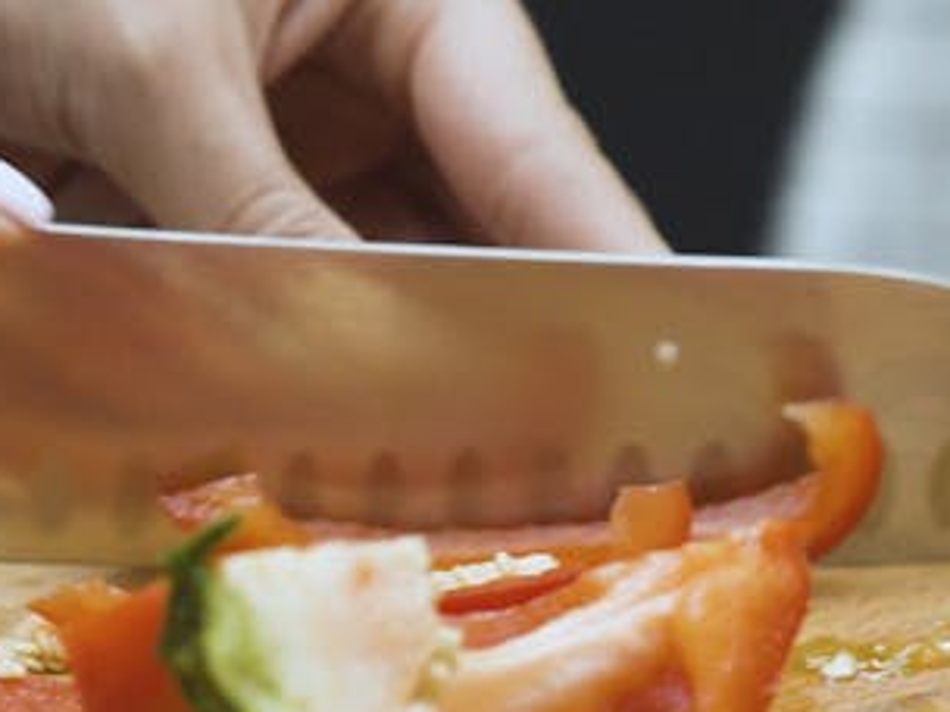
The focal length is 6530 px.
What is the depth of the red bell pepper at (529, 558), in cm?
100.5
